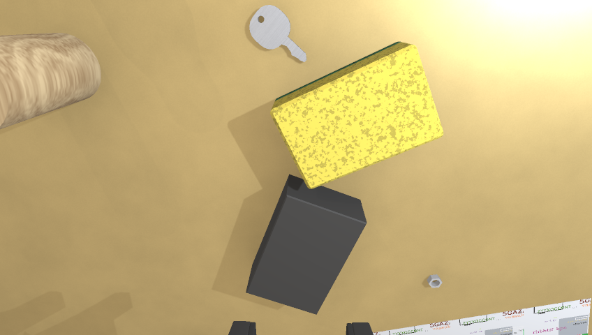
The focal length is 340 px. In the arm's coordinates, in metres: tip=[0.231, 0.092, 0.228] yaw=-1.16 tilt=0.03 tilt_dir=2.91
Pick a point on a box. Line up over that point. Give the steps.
Box: pixel (306, 245)
Where the gripper would land: (305, 176)
Error right in the picture ≈ 0.001 m
Error up in the picture ≈ -0.036 m
Picture right, in the arm's axes = (cos(yaw), sin(yaw)) = (cos(-1.16), sin(-1.16)) = (0.399, -0.917)
Picture up, in the arm's axes = (-sin(yaw), cos(yaw)) = (0.917, 0.399)
Move = error right × picture right + error up × picture up = 0.001 × (0.399, -0.917) + (-0.036) × (0.917, 0.399) = (-0.033, -0.015) m
Target = tip + move = (0.231, 0.092) + (-0.033, -0.015) = (0.198, 0.077) m
Distance to move = √((-0.033)² + (-0.015)²) = 0.036 m
Lined up before the move (within 0.02 m)? 0.036 ≥ 0.02, so no
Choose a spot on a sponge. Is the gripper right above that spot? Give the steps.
Sponge: pixel (358, 115)
Where the gripper would land: (305, 176)
Error right in the picture ≈ 0.031 m
Error up in the picture ≈ 0.056 m
Picture right, in the arm's axes = (cos(yaw), sin(yaw)) = (cos(-1.16), sin(-1.16)) = (0.399, -0.917)
Picture up, in the arm's axes = (-sin(yaw), cos(yaw)) = (0.917, 0.399)
Move = error right × picture right + error up × picture up = 0.031 × (0.399, -0.917) + 0.056 × (0.917, 0.399) = (0.064, -0.006) m
Target = tip + move = (0.231, 0.092) + (0.064, -0.006) = (0.295, 0.086) m
Distance to move = √(0.064² + (-0.006)²) = 0.064 m
Lined up (within 0.02 m)? 0.064 ≥ 0.02, so no
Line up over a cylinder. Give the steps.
Cylinder: pixel (44, 75)
Where the gripper would land: (305, 176)
Error right in the picture ≈ -0.138 m
Error up in the picture ≈ 0.082 m
Picture right, in the arm's axes = (cos(yaw), sin(yaw)) = (cos(-1.16), sin(-1.16)) = (0.399, -0.917)
Picture up, in the arm's axes = (-sin(yaw), cos(yaw)) = (0.917, 0.399)
Move = error right × picture right + error up × picture up = -0.138 × (0.399, -0.917) + 0.082 × (0.917, 0.399) = (0.020, 0.159) m
Target = tip + move = (0.231, 0.092) + (0.020, 0.159) = (0.251, 0.251) m
Distance to move = √(0.020² + 0.159²) = 0.160 m
Lined up before the move (within 0.02 m)? 0.160 ≥ 0.02, so no
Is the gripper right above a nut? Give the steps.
Nut: pixel (434, 283)
Where the gripper would land: (305, 176)
Error right in the picture ≈ 0.109 m
Error up in the picture ≈ -0.097 m
Picture right, in the arm's axes = (cos(yaw), sin(yaw)) = (cos(-1.16), sin(-1.16)) = (0.399, -0.917)
Picture up, in the arm's axes = (-sin(yaw), cos(yaw)) = (0.917, 0.399)
Move = error right × picture right + error up × picture up = 0.109 × (0.399, -0.917) + (-0.097) × (0.917, 0.399) = (-0.045, -0.139) m
Target = tip + move = (0.231, 0.092) + (-0.045, -0.139) = (0.186, -0.047) m
Distance to move = √((-0.045)² + (-0.139)²) = 0.146 m
Lined up (within 0.02 m)? 0.146 ≥ 0.02, so no
